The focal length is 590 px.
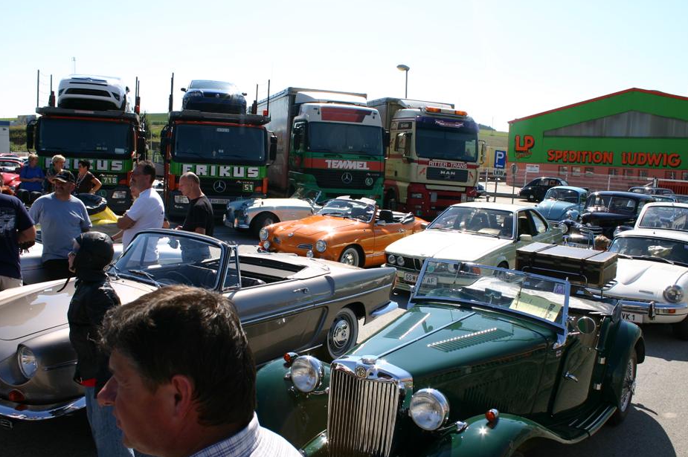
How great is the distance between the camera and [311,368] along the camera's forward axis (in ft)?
12.3

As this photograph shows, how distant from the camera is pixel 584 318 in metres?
4.20

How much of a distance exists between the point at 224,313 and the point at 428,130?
17334 millimetres

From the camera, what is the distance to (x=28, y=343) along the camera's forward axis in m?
3.95

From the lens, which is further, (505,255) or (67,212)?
(505,255)

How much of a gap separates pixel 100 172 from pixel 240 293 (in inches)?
394

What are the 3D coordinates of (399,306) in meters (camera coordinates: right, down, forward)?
(0.85, 1.19, 8.92)

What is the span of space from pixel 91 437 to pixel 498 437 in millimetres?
2983

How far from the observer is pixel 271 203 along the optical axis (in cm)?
1409

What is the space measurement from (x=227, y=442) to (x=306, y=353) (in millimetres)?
4579

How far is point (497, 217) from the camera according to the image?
404 inches

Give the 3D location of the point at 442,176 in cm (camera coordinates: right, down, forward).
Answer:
(302, -160, 1818)

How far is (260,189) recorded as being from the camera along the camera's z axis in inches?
588

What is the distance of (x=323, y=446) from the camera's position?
136 inches

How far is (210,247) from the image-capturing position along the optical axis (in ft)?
16.8

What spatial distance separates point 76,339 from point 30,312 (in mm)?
1275

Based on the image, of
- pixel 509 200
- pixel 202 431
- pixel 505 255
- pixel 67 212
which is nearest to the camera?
pixel 202 431

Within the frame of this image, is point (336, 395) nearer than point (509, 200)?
Yes

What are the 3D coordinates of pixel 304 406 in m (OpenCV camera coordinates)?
(-0.26, 1.16, 3.83)

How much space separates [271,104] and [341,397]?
18.8 m

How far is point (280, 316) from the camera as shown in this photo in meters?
5.36

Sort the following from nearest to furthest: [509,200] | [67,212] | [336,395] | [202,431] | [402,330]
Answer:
1. [202,431]
2. [336,395]
3. [402,330]
4. [67,212]
5. [509,200]

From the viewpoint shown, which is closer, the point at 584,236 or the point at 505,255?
the point at 505,255
